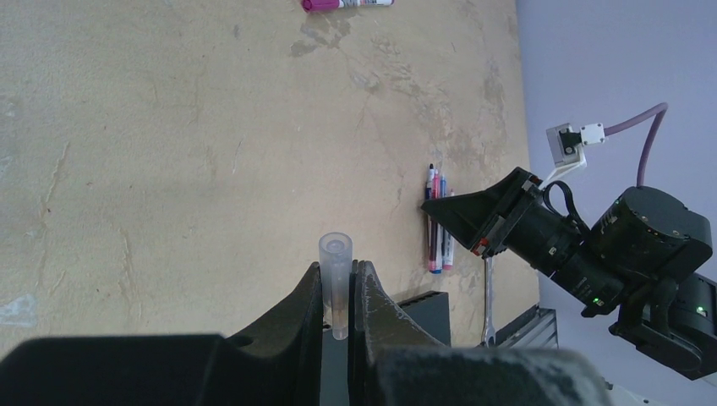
Give me the depth of the spot at pixel (43, 94). Answer in a sentence. The distance between the lens and the spot at pixel (43, 94) is 0.202 metres.
The spot at pixel (81, 348) — depth? Answer in a sentence. By my estimate, the spot at pixel (81, 348) is 0.034 metres from the camera.
I want to know how far the spot at pixel (447, 20) is from the camera. Answer in a sentence. The z-distance from the camera to the spot at pixel (447, 20) is 0.532 metres.
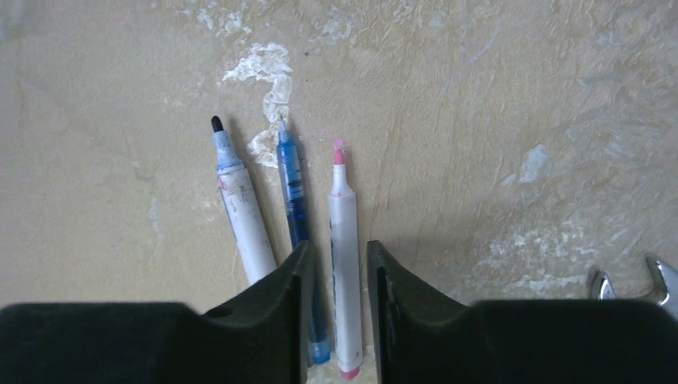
Give me the depth of the spot at pixel (93, 186). Answer in a sentence. The distance between the lens and the spot at pixel (93, 186) is 0.190 metres.
The spot at pixel (105, 296) — depth? Answer in a sentence. By my estimate, the spot at pixel (105, 296) is 0.204 metres from the camera.
I want to know how far the spot at pixel (402, 110) is from the camera. Answer in a sentence. The z-distance from the camera to the spot at pixel (402, 110) is 0.148 metres.
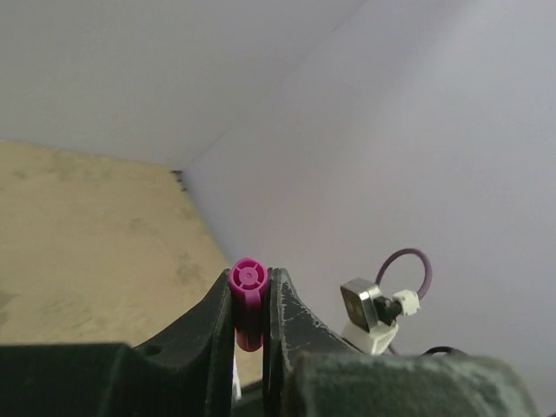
Give me the depth of the spot at pixel (350, 62). Answer in a sentence. The distance between the lens and the spot at pixel (350, 62) is 0.837 metres.
The spot at pixel (495, 34) — depth? Answer in a sentence. By my estimate, the spot at pixel (495, 34) is 0.720 metres from the camera.
I want to know how far the spot at pixel (307, 258) is from the camera. Answer in a sentence. The z-distance from the camera to the spot at pixel (307, 258) is 0.871 metres.
